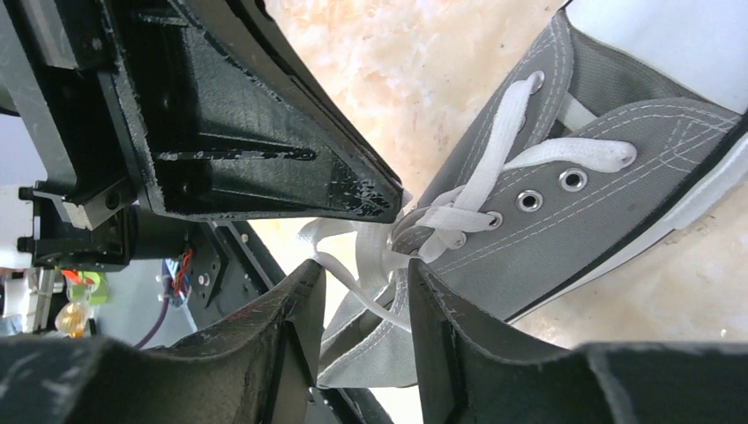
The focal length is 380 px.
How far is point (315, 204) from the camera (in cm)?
13.5
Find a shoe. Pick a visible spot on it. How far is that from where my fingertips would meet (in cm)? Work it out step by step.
Where the fingertips would meet: pixel (363, 267), depth ≈ 14.9 cm
Shoe: pixel (598, 155), depth ≈ 12.3 cm
Forward = object depth − fingertip depth = 12.3 − 14.9 = -2.6 cm
Right of the fingertips ≈ 7.7 cm
Down from the fingertips ≈ -4.0 cm
Total distance = √(forward² + right² + down²) = √((-2.6)² + 7.7² + (-4.0)²) = 9.1 cm
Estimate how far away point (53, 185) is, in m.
0.114
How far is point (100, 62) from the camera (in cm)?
9.9
